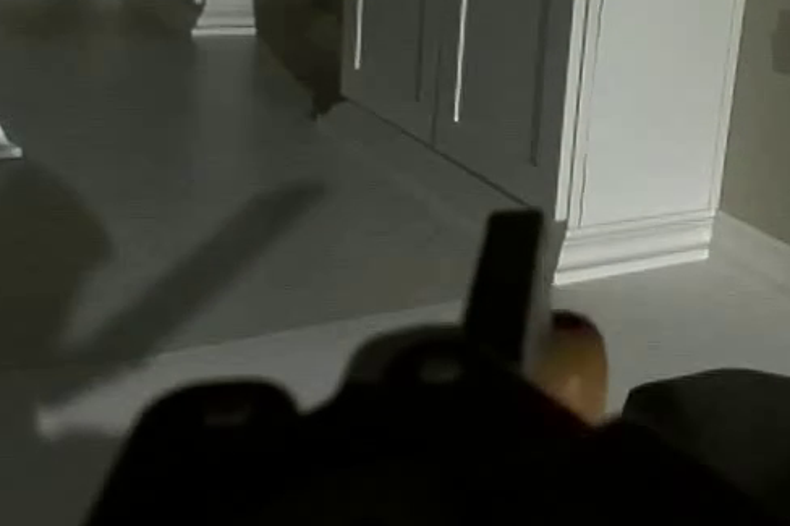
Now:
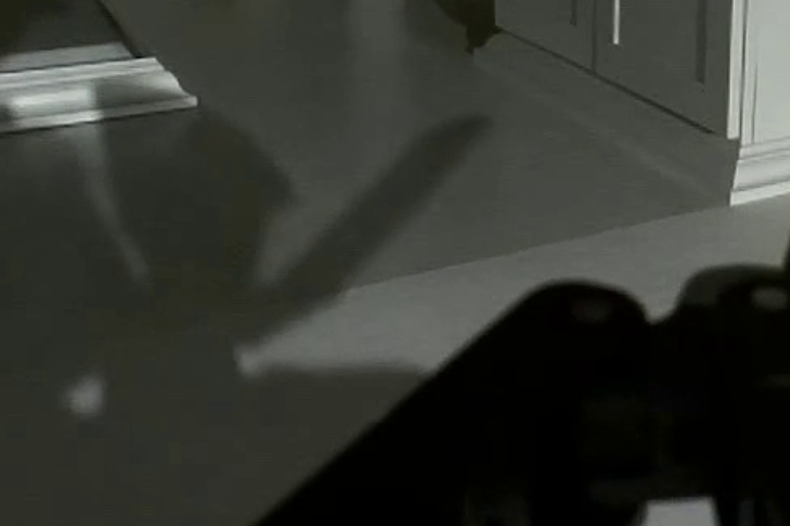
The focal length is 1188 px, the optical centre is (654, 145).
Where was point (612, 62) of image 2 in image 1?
[451, 139]
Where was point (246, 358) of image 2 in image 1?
[45, 418]
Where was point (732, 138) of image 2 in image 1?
[560, 220]
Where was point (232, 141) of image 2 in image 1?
[55, 196]
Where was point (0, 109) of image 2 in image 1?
out of view
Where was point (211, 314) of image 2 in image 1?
[13, 373]
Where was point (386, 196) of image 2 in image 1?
[210, 260]
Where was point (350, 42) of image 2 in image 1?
[191, 101]
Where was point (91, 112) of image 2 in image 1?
out of view
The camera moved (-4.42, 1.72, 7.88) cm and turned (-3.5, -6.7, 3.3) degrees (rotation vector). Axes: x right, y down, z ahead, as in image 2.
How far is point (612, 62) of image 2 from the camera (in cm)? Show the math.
Same point in image 1: (451, 139)
Lens distortion: small
Without the rotation = (451, 139) rotated by (3.5, 6.7, -3.3) degrees = (589, 74)
Shift in x = 589 − 612 = -23 px
Pixels from centre = 589 − 654 = -65 px
Depth = (focal length × move right − pixels from centre × move ahead) / shift = (1188 × (-4.42) − (-65) × 7.88) / (-23) = (-5250.96 − (-512.2)) / (-23) = -4738.76 / (-23) = 206.0 cm
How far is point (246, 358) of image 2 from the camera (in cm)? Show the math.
Same point in image 1: (45, 418)
Lens distortion: small
Without the rotation = (45, 418) rotated by (3.5, 6.7, -3.3) degrees = (231, 360)
Shift in x = 231 − 246 = -15 px
Pixels from centre = 231 − 654 = -423 px
Depth = (focal length × move right − pixels from centre × move ahead) / shift = (1188 × (-4.42) − (-423) × 7.88) / (-15) = (-5250.96 − (-3333.24)) / (-15) = -1917.72 / (-15) = 127.8 cm
